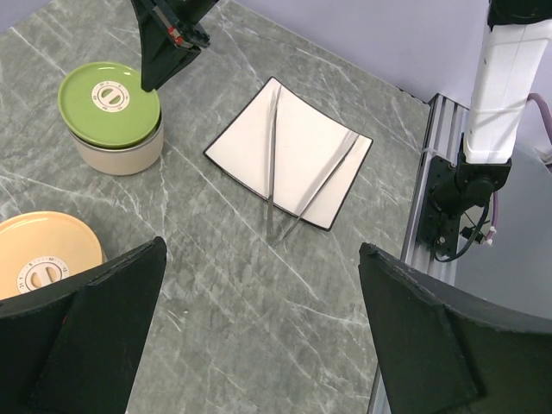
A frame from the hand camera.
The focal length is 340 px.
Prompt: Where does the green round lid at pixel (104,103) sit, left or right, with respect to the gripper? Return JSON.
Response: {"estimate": "left"}

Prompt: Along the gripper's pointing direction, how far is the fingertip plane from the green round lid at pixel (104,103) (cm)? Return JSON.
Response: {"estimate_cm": 28.3}

